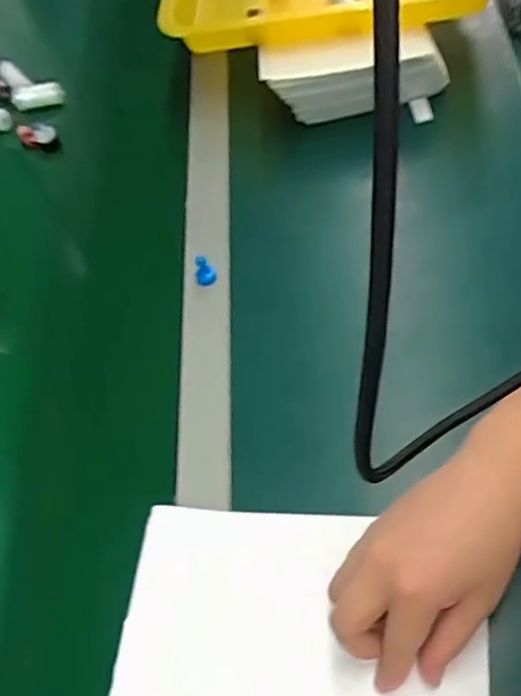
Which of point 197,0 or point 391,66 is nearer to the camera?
point 391,66

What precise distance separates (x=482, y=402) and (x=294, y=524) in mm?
210

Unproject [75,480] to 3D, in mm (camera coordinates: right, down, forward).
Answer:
(-223, 168, 753)

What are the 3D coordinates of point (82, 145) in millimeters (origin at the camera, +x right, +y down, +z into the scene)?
(-209, -228, 845)

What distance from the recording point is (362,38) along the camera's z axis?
663 mm

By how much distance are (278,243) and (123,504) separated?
37.0 centimetres

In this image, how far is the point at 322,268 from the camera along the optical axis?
686mm

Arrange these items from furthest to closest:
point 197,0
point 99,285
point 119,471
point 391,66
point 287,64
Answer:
point 99,285
point 197,0
point 119,471
point 287,64
point 391,66

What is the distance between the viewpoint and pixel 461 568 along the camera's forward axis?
300 mm

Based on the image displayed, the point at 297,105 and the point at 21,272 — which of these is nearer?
the point at 297,105

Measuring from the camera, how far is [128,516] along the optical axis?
0.76 meters

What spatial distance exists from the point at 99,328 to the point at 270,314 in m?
0.43

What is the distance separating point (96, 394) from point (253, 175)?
1.031ft

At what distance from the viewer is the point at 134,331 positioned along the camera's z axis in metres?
1.06

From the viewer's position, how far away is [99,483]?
0.76 m

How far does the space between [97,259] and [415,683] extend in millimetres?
794

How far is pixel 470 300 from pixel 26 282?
2.262 ft

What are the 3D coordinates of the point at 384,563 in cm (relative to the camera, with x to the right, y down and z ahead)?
(7.0, 12.2, 32.3)

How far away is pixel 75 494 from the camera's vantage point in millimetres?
753

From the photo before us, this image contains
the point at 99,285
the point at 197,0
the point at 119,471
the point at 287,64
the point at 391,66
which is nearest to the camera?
the point at 391,66

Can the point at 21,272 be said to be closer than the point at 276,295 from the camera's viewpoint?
No

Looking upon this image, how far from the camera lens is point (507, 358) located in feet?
3.58

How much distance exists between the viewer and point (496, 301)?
1.04 metres
